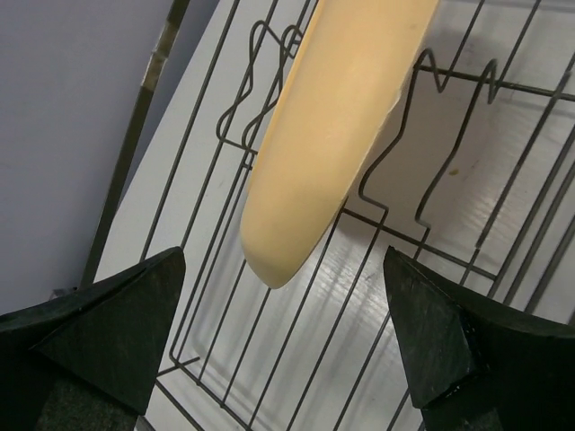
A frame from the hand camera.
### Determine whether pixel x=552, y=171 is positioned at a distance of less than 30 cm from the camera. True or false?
true

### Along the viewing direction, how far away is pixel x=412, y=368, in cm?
roughly 11.2 cm

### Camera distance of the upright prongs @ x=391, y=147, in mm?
roughly 257 mm

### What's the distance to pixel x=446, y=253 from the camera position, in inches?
roughly 9.2 in

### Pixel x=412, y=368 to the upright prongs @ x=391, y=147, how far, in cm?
roughly 17.8 cm

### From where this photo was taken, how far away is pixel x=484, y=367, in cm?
roughly 6.9 cm

